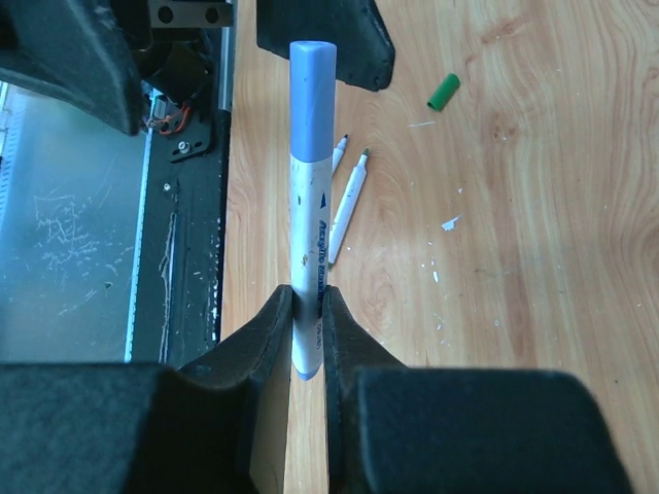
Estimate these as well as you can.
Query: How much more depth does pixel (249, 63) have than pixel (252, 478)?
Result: 38.9cm
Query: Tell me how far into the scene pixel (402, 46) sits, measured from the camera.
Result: 37.0cm
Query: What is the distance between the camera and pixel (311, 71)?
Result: 10.0cm
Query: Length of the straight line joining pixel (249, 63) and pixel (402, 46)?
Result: 18.6cm
